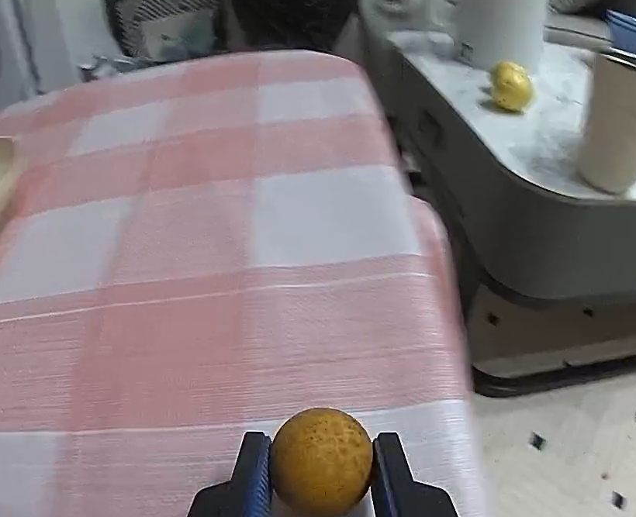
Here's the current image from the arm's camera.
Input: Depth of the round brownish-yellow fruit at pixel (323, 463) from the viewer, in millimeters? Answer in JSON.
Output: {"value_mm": 93}
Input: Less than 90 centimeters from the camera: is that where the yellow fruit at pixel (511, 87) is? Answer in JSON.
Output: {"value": true}
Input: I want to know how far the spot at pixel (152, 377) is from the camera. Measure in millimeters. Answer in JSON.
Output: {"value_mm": 148}
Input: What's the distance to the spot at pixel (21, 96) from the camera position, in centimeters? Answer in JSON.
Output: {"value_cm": 135.4}
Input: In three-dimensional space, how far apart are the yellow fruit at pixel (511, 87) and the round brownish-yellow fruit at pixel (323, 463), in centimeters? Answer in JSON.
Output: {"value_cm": 52.1}
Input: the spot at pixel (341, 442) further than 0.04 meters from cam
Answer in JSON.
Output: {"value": true}
